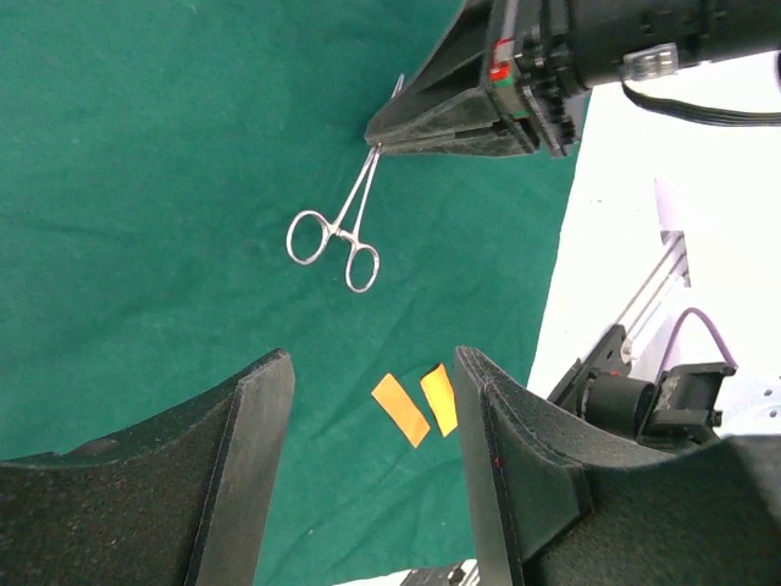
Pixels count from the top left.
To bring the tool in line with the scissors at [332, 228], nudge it left.
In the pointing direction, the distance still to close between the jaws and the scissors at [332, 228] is 0.132 m.
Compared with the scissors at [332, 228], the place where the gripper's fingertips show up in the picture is lower.
